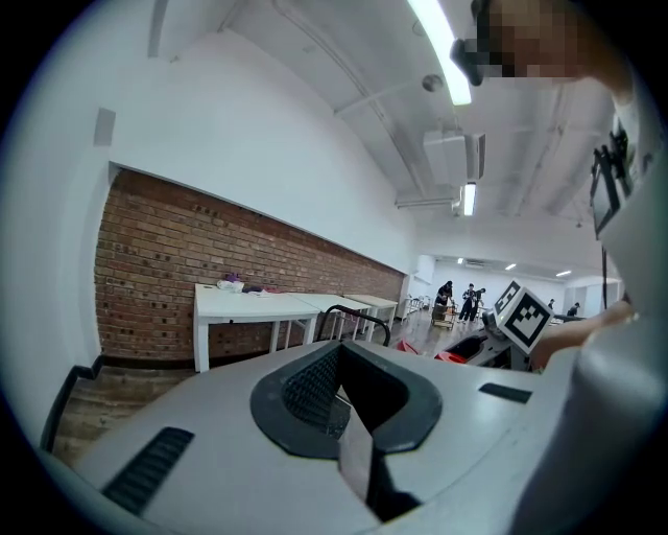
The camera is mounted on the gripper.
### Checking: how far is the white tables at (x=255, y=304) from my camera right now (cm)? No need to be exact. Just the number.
91

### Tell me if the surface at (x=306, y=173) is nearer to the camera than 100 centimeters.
No.

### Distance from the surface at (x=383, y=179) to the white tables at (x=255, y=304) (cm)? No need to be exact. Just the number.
289

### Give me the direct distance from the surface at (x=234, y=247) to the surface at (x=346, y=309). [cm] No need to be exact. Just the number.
102

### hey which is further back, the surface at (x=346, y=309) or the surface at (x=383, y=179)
surface at (x=383, y=179)

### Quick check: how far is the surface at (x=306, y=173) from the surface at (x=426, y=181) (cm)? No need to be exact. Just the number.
267

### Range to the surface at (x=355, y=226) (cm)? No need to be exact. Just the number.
214

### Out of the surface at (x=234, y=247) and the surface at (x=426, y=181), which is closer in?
surface at (x=234, y=247)

